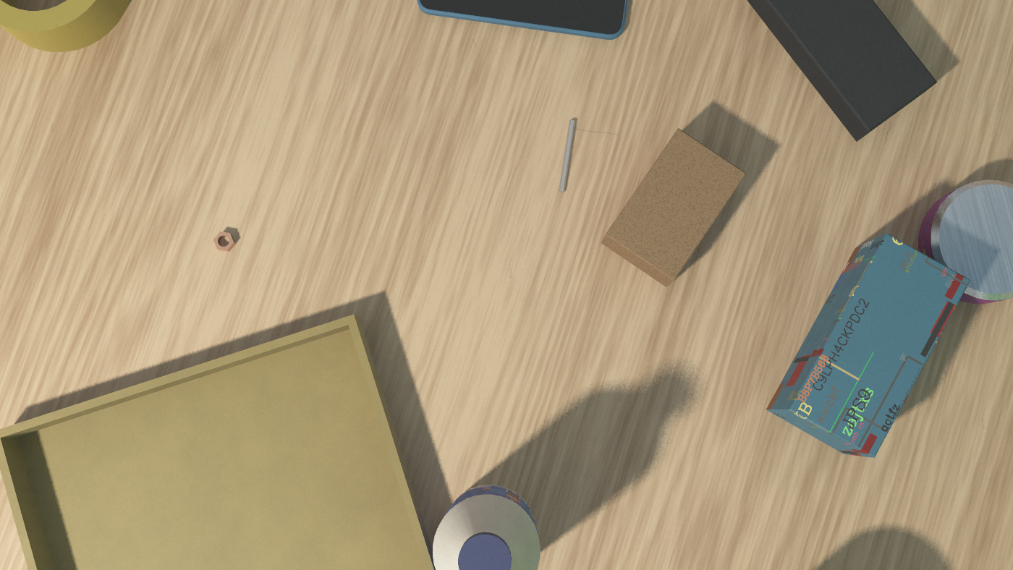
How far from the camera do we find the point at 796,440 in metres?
0.849

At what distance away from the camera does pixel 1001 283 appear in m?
0.825

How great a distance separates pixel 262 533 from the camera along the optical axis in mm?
840

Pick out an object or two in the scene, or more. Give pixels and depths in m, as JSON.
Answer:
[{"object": "nut", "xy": [218, 239], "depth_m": 0.860}]

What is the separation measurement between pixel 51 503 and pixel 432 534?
0.269 meters

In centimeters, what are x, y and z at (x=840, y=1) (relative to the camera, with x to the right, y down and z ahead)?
(23.7, -20.1, 85.0)

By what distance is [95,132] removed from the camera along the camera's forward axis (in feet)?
2.867

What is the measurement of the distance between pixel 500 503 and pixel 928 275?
321mm

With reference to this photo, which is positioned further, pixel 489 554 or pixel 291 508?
pixel 291 508

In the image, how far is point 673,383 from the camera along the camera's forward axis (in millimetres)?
853

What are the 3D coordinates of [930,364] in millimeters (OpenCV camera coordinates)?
(303, 57, 855)

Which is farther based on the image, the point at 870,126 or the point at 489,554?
the point at 870,126

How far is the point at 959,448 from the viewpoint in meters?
0.848

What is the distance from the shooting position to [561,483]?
2.776 feet

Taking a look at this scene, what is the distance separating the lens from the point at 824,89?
861mm

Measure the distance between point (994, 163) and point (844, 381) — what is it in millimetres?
222

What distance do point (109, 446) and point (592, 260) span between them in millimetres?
368
